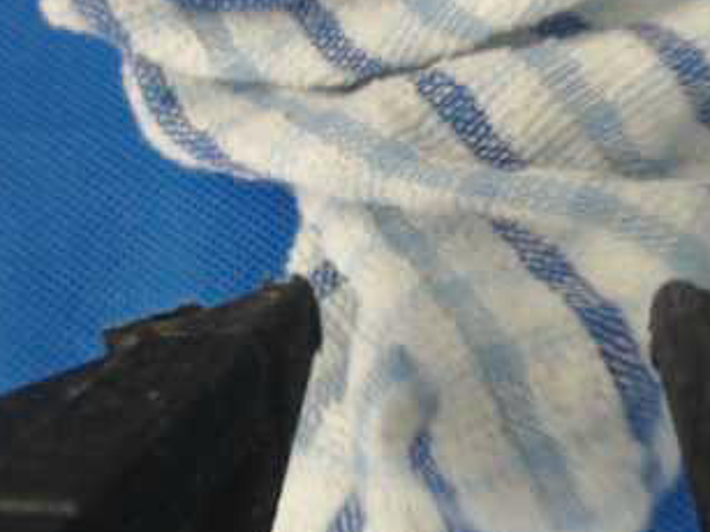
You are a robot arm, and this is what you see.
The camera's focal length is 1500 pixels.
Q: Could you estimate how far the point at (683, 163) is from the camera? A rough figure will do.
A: 20 centimetres
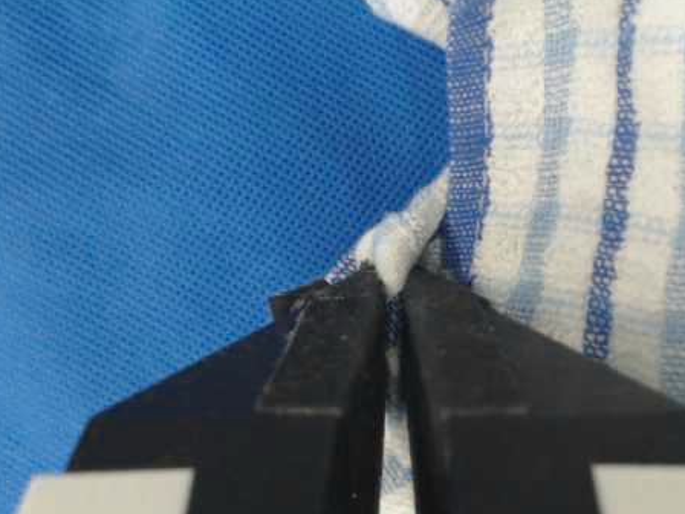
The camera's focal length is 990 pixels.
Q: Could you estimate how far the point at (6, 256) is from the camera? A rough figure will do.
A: 18 centimetres
